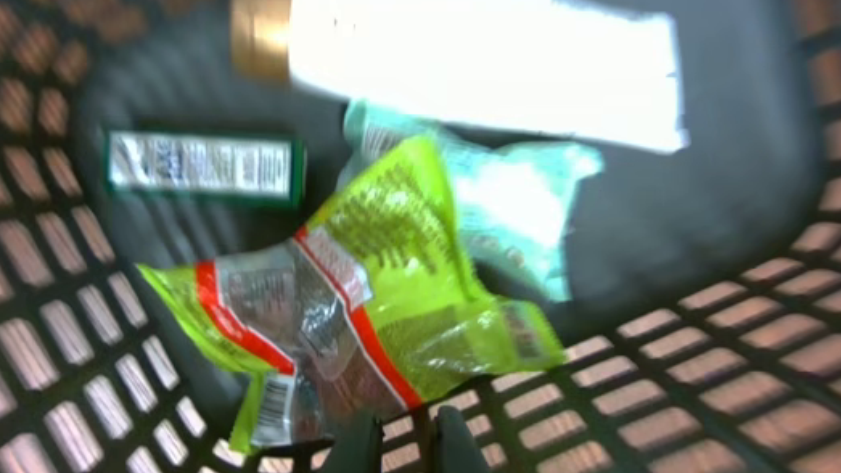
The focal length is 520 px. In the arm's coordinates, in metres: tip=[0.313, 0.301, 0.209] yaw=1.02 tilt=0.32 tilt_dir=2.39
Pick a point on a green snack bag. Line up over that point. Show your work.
Green snack bag: pixel (354, 314)
Spot straight below the gripper: (374, 279)
Error right in the image: about -0.009 m
Error up in the image: about -0.016 m
Image right, in the arm's axes = (cos(yaw), sin(yaw)) = (cos(1.02), sin(1.02)) = (0.523, 0.852)
Image up, in the arm's axes = (-sin(yaw), cos(yaw)) = (-0.852, 0.523)
Move = error right * image right + error up * image up = -0.009 * (0.523, 0.852) + (-0.016) * (-0.852, 0.523) = (0.009, -0.016) m
Target = tip + move = (0.313, 0.301) + (0.009, -0.016) = (0.322, 0.285) m
Length of the move = sqrt(0.009^2 + (-0.016)^2) = 0.018 m
Lined up to begin with (within 0.02 m)? 0.018 < 0.02, so yes
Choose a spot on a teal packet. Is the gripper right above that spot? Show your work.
Teal packet: pixel (515, 182)
Spot straight below the gripper: (374, 279)
Error right in the image: about 0.066 m
Error up in the image: about 0.044 m
Image right, in the arm's axes = (cos(yaw), sin(yaw)) = (cos(1.02), sin(1.02)) = (0.523, 0.852)
Image up, in the arm's axes = (-sin(yaw), cos(yaw)) = (-0.852, 0.523)
Move = error right * image right + error up * image up = 0.066 * (0.523, 0.852) + 0.044 * (-0.852, 0.523) = (-0.003, 0.079) m
Target = tip + move = (0.313, 0.301) + (-0.003, 0.079) = (0.310, 0.380) m
Length of the move = sqrt((-0.003)^2 + 0.079^2) = 0.079 m
Lined up (within 0.02 m)? 0.079 >= 0.02, so no
